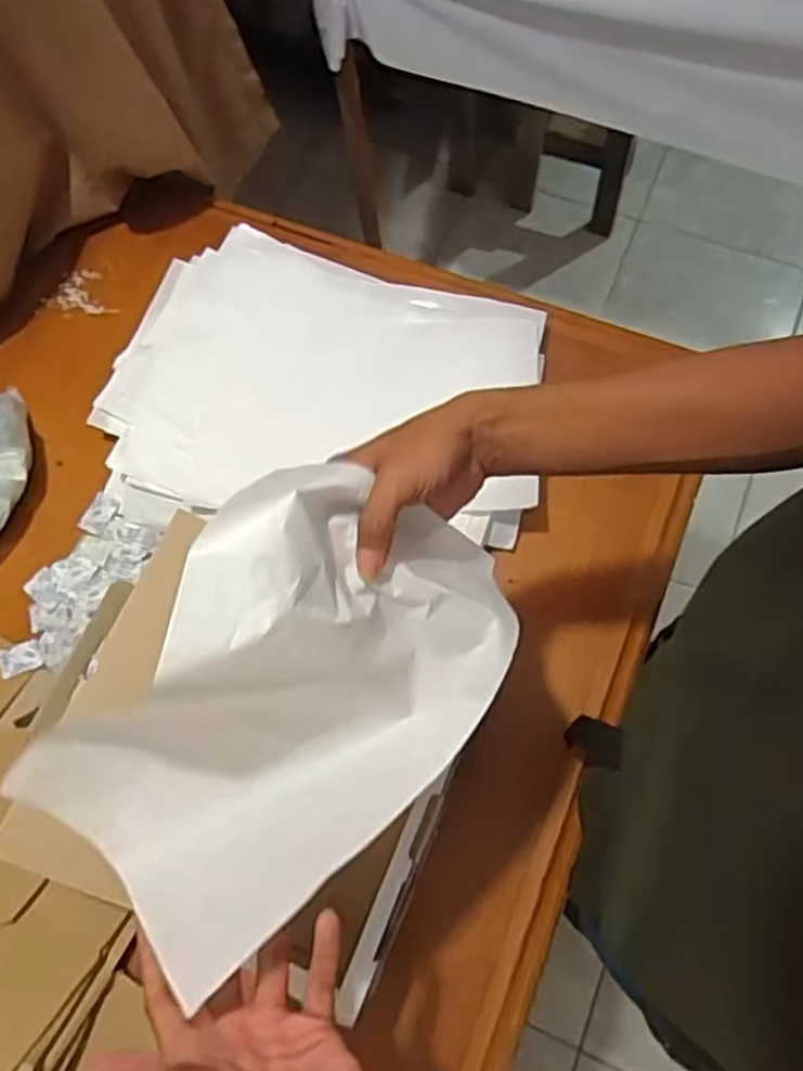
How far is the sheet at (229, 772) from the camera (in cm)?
43.8
